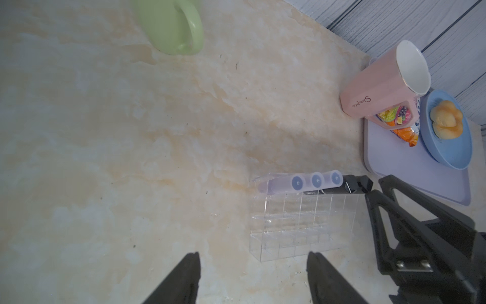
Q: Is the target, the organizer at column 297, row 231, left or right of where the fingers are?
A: Right.
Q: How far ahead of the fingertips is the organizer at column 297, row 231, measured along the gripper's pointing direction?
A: Approx. 0.126 metres.
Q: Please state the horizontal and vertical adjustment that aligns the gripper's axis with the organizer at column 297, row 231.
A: Right: 0.074 metres, down: 0.120 metres.
